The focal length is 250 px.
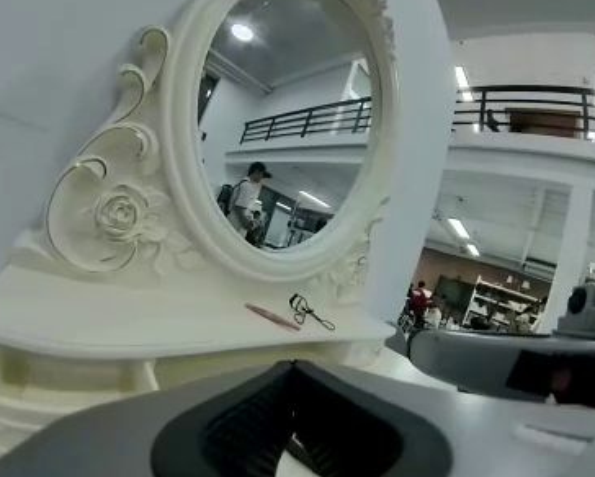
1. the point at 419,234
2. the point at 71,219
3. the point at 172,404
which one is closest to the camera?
the point at 172,404

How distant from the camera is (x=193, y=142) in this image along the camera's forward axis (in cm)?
28.7

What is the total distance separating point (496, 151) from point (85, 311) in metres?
3.542

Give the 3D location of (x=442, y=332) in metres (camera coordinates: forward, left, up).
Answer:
(0.110, -0.073, -0.047)

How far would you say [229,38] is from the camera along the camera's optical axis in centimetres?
31.8

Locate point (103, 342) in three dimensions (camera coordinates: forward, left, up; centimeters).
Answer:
(16.6, 16.3, -8.8)

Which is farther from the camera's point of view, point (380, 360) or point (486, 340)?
point (380, 360)

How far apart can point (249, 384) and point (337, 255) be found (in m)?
0.462

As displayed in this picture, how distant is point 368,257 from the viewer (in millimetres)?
628

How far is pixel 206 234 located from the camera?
0.330m

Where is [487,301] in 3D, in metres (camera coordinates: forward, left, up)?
(4.545, -4.169, -1.364)

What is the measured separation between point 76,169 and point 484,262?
6625 mm

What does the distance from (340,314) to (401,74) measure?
664 millimetres

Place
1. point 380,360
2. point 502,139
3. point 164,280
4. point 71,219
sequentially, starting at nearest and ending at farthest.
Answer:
point 71,219 → point 164,280 → point 380,360 → point 502,139

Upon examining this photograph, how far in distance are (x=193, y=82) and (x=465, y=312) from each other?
6.292 meters

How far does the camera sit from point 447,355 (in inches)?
4.08

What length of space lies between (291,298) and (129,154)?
35.8 cm

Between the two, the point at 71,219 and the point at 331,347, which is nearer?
the point at 71,219

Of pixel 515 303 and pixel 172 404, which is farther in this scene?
pixel 515 303

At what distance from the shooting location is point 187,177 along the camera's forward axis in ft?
0.958

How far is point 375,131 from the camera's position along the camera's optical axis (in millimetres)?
596

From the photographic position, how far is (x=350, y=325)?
492 millimetres

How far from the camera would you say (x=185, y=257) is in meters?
0.329
